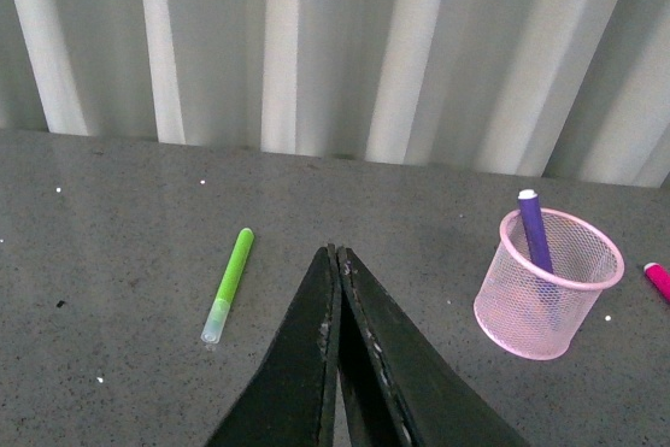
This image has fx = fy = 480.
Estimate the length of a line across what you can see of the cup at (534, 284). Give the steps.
Actual size ≈ 12.6 cm
Opposite edges: (493, 340), (583, 220)
Apparent size = √((583 − 493)² + (340 − 220)²) = 150 px
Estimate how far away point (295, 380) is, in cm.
6.3
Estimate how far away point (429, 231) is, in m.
0.532
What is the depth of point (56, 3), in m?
0.565
